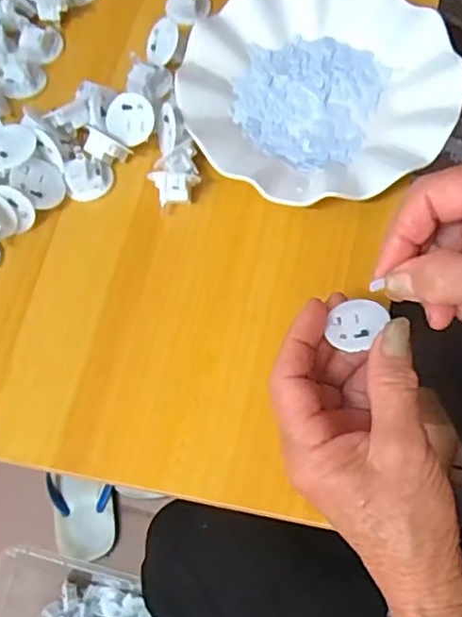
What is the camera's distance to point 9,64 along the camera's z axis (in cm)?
46.9

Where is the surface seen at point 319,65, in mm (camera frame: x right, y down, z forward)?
(63, -168, 453)

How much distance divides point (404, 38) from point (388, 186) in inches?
5.39

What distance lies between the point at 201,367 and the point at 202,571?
242mm

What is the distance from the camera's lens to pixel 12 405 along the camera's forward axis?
36.8 centimetres

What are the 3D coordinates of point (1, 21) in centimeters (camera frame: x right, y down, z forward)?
(-15.8, -19.8, 47.9)

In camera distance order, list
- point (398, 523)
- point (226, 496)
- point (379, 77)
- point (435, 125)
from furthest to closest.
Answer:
point (379, 77) > point (435, 125) > point (226, 496) > point (398, 523)

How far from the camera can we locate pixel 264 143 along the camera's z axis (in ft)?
1.407

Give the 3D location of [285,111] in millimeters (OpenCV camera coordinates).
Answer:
(38, -132, 441)

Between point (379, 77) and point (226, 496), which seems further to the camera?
point (379, 77)

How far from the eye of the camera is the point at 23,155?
418 mm

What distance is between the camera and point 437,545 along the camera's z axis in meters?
0.256

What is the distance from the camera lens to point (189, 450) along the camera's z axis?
1.136ft

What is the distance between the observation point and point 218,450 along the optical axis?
0.345 meters

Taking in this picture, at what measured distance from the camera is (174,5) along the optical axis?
19.27 inches

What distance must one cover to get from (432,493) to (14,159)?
32.2cm

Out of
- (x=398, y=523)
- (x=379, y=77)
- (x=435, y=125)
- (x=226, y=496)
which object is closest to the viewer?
(x=398, y=523)

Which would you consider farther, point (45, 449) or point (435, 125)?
point (435, 125)

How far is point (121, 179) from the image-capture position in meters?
0.436

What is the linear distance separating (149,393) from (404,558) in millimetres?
174

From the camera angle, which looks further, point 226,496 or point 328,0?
point 328,0

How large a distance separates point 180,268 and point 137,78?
0.473ft

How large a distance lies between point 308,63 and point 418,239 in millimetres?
217
